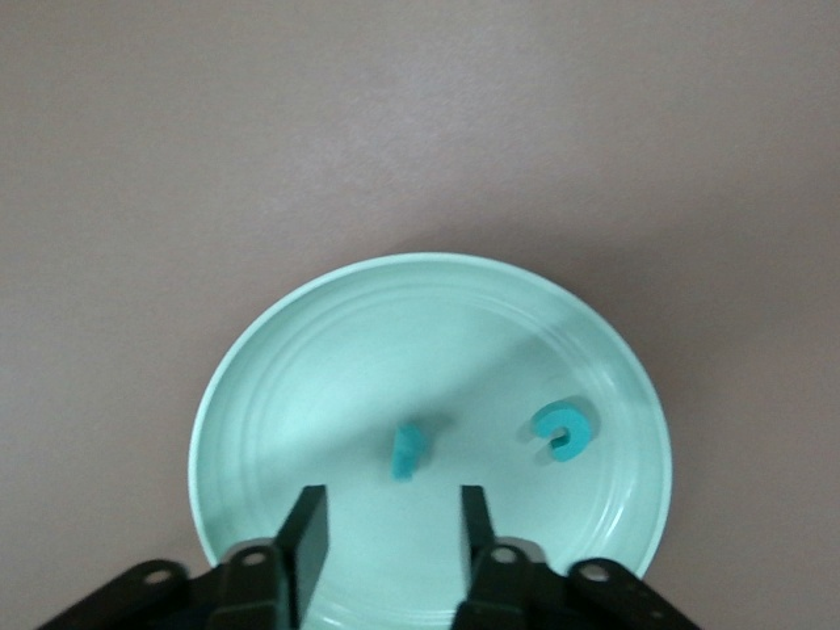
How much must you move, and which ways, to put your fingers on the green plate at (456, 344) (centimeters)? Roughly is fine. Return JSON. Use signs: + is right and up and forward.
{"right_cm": 2, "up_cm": 5, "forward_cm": 6}
